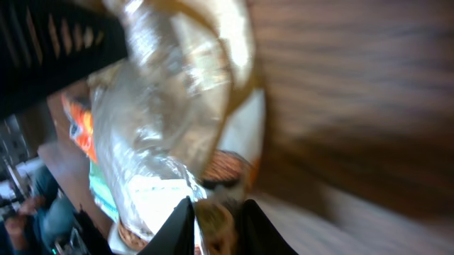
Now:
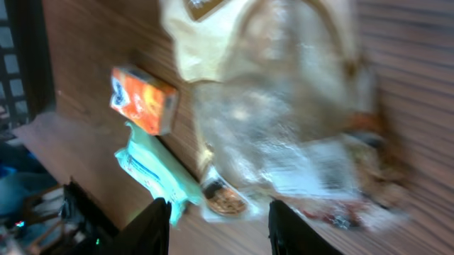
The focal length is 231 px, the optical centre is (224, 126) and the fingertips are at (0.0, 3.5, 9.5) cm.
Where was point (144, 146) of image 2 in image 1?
[100, 181]
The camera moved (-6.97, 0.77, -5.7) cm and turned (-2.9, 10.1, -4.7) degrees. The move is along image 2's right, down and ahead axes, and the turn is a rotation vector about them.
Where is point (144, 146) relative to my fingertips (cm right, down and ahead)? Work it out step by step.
In image 1: (100, 181)
Lens distortion: small
With the camera's turn undone = (100, 181) rotated by (2.9, -10.1, 4.7) degrees = (39, 162)
Parallax in x = 39 - 144 = -105 px
Pixels from centre = 39 - 224 = -185 px
Depth = (focal length × move right - pixels from centre × move ahead) / parallax = (231 × (-6.97) - (-185) × (-5.7)) / (-105) = (-1610.07 - 1054.5) / (-105) = -2664.57 / (-105) = 25.4 cm
Right of the camera ≈ -8.9 cm
Down from the camera ≈ 2.3 cm
Offset = (right, down, depth) - fingertips = (-8.9, 2.3, 25.4) - (0.0, 3.5, 9.5) = (-8.9, -1.2, 15.9) cm
Would the fingertips close on that exact spot? no
